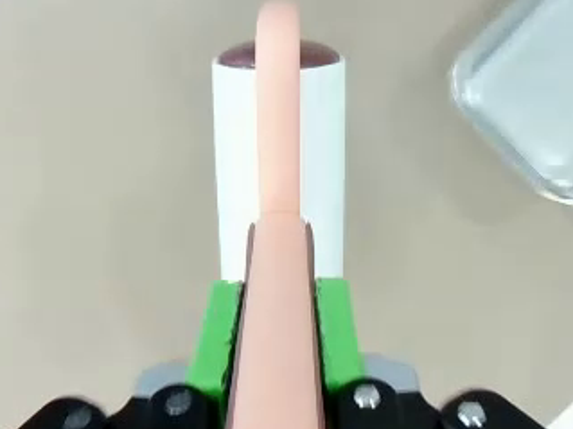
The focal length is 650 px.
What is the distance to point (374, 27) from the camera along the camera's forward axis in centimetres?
46.9

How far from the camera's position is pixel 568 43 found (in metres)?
0.440

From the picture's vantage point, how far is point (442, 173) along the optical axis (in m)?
0.465

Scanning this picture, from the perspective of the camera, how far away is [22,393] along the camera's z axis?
0.553 metres

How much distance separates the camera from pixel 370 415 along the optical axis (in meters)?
0.105

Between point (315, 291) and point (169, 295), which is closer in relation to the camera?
point (315, 291)

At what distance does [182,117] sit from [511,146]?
0.824ft

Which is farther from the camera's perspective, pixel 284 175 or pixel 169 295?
pixel 169 295

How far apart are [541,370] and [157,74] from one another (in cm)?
37.7

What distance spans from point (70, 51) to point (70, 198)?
4.95 inches

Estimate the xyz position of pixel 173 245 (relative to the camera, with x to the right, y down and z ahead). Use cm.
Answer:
(-8.9, 2.5, 51.1)

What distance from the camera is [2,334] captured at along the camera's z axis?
0.553 metres

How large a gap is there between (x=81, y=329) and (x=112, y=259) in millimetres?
70

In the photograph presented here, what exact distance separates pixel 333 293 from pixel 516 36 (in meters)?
0.368

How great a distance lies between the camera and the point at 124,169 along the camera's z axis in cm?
51.8

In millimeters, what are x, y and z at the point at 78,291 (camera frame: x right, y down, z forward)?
(-176, 68, 533)

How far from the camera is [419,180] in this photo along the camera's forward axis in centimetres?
46.9

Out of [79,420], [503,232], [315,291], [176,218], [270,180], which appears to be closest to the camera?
[79,420]

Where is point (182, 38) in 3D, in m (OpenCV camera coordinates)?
(-0.083, -0.139, 0.501)

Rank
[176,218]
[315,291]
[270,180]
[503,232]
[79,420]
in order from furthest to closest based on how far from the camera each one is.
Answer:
1. [176,218]
2. [503,232]
3. [270,180]
4. [315,291]
5. [79,420]

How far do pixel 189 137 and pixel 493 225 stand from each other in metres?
0.240

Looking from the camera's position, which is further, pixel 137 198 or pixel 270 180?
pixel 137 198

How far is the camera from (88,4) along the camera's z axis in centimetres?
51.7
